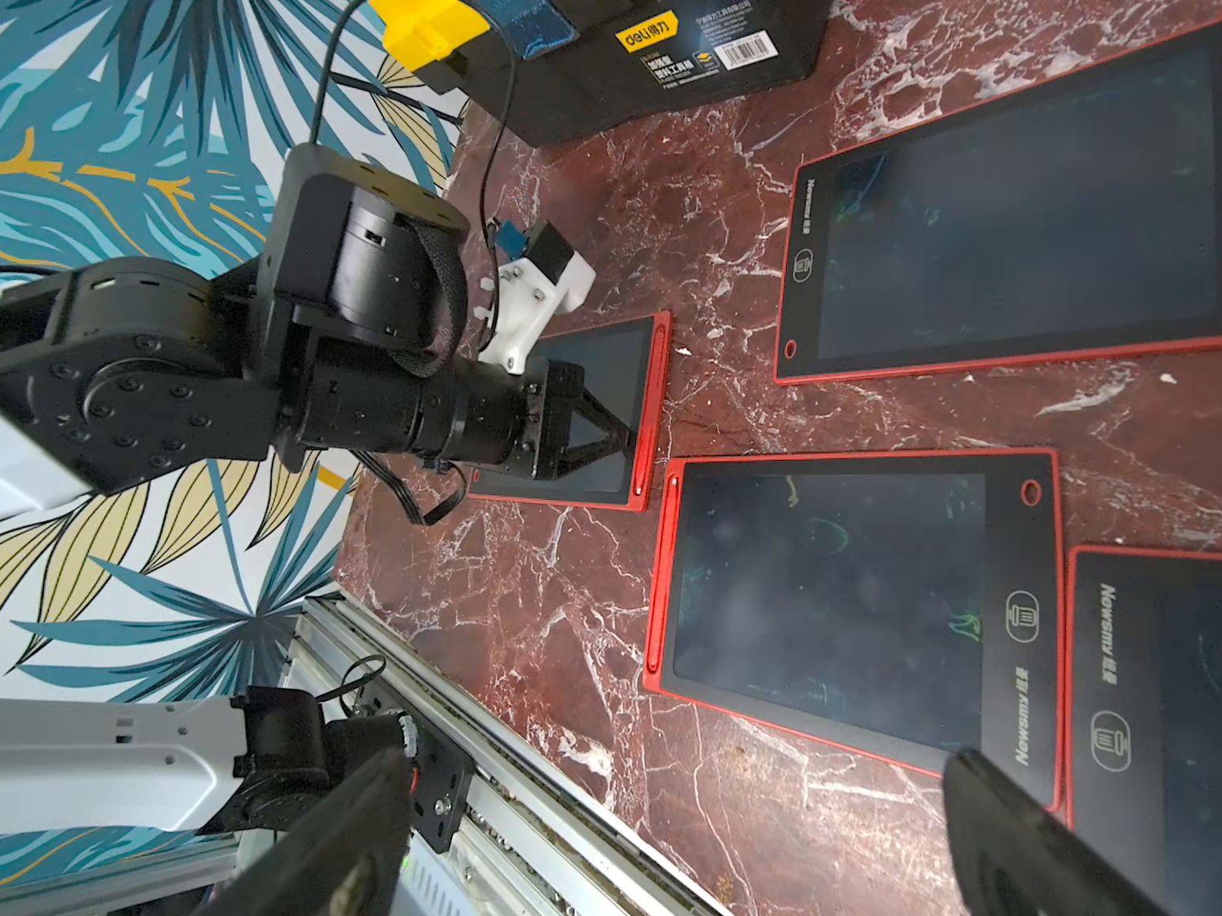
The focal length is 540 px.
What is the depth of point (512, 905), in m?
0.379
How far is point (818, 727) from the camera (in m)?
0.283
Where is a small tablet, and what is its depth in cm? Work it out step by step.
Position in the image: (853, 612)
Opposite edges: (649, 621), (1059, 627)
Apparent size = √((1059 - 649)² + (627 - 621)²) = 410 px
Real size ≈ 22.3 cm
Depth = focal length · real size / apparent size = 540 · 22.3 / 410 = 29.4 cm
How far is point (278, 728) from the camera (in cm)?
39.0
